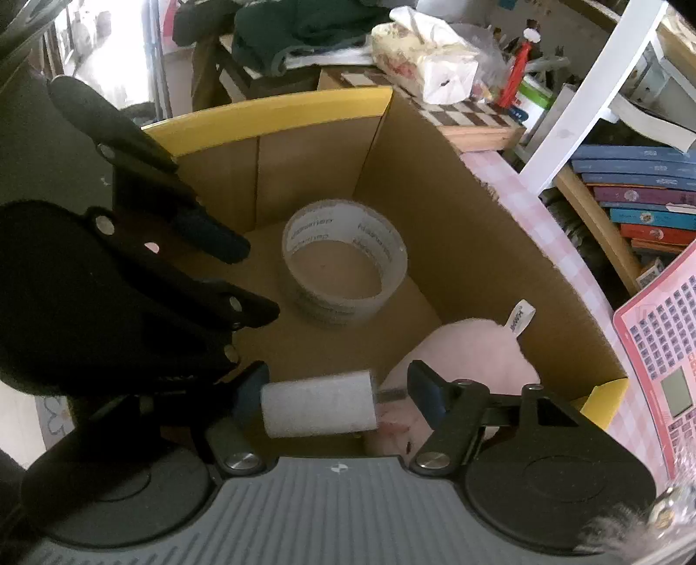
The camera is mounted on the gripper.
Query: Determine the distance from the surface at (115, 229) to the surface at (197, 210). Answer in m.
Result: 0.067m.
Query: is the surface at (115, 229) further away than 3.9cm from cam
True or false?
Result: True.
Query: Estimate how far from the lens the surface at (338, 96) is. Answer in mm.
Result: 176mm.
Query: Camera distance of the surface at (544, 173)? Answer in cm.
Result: 35.9cm.
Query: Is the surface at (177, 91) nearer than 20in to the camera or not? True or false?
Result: False.
